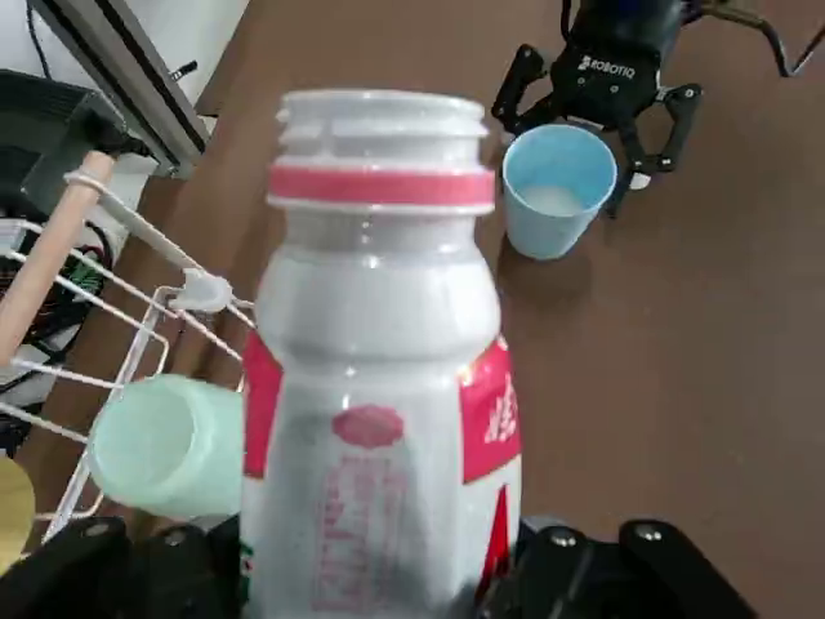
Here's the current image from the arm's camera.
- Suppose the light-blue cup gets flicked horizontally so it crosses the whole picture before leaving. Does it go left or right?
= left
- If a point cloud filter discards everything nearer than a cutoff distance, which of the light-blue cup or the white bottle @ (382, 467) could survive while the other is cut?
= the light-blue cup
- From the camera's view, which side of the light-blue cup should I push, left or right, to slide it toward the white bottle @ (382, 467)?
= right
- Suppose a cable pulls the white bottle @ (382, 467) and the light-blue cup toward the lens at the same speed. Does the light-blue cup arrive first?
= no
